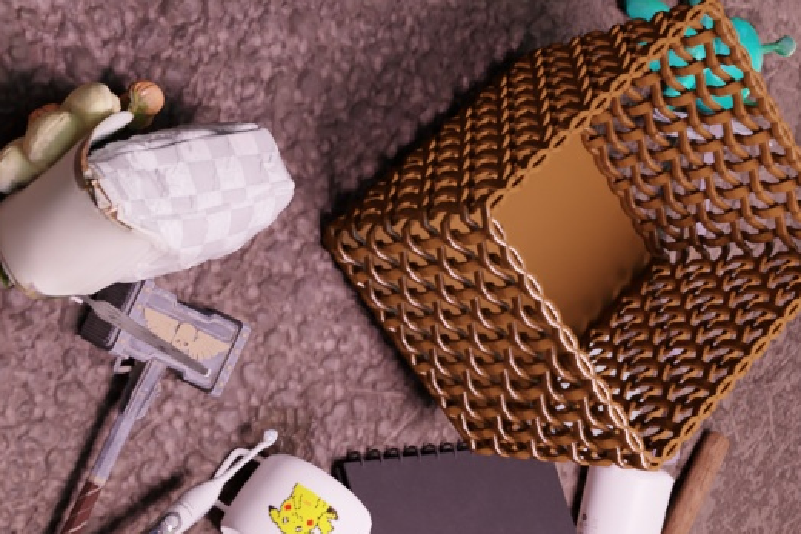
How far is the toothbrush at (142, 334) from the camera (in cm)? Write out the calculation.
Edge pixels: (81, 296), (205, 375)
Actual size across the line of sight ≈ 8.7 cm
Size in pixels = √((205 − 81)² + (375 − 296)²) = 147 px
Focal length ≈ 1410 px
Distance from the camera = focal length × actual size ÷ size in pixels = 1410 × 8.7 ÷ 147 = 83.4 cm
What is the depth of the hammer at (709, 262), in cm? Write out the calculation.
Edge pixels: (687, 111), (662, 462)
Actual size across the line of sight ≈ 31.4 cm
Size in pixels = √((687 − 662)² + (462 − 111)²) = 352 px
Distance from the camera = focal length × actual size ÷ size in pixels = 1410 × 31.4 ÷ 352 = 125.8 cm
